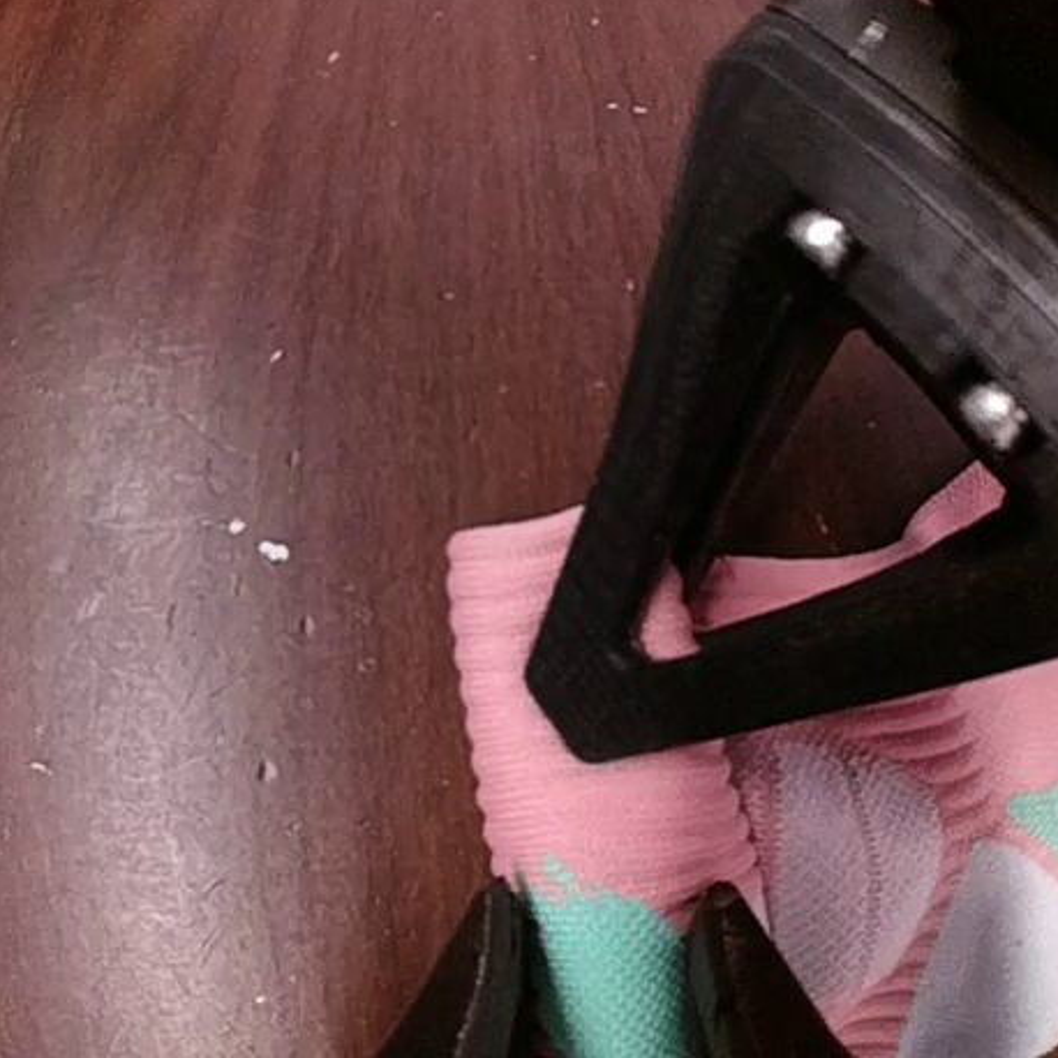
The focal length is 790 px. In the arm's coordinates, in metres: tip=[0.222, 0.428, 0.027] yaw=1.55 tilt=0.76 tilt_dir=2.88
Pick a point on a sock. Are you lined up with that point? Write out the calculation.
Sock: at (941, 851)
Going straight down, the gripper lands at: (608, 918)
Gap right in the picture ≈ 0.056 m
Gap up in the picture ≈ 0.002 m
Picture right, in the arm's axes = (cos(yaw), sin(yaw)) = (cos(1.55), sin(1.55)) = (0.021, 1.000)
Picture up, in the arm's axes = (-sin(yaw), cos(yaw)) = (-1.000, 0.021)
Move = gap right × picture right + gap up × picture up = 0.056 × (0.021, 1.000) + 0.002 × (-1.000, 0.021) = (-0.001, 0.056) m
New position = tip + move = (0.222, 0.428) + (-0.001, 0.056) = (0.221, 0.484) m
Distance to move = √((-0.001)² + 0.056²) = 0.056 m
Lined up (within 0.02 m)? 0.056 ≥ 0.02, so no
